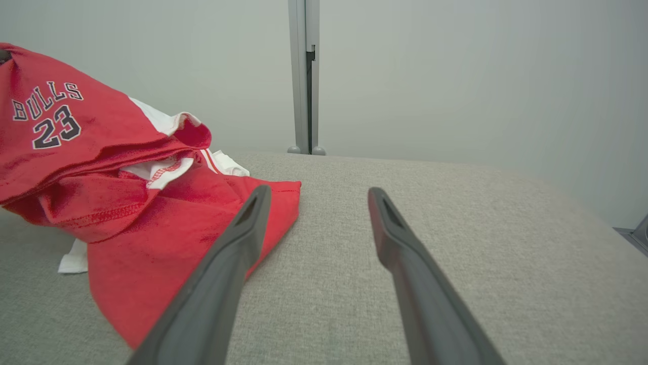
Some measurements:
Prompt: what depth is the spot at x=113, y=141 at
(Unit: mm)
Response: 188 millimeters.

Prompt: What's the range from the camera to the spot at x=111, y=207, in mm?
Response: 173 millimeters.

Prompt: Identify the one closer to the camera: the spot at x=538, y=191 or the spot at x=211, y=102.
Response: The spot at x=538, y=191.

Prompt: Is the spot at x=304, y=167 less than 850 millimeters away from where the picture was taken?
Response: Yes.

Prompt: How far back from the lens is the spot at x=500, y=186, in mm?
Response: 332 millimeters.

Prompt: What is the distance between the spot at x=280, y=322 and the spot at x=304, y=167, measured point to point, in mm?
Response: 225 millimeters.

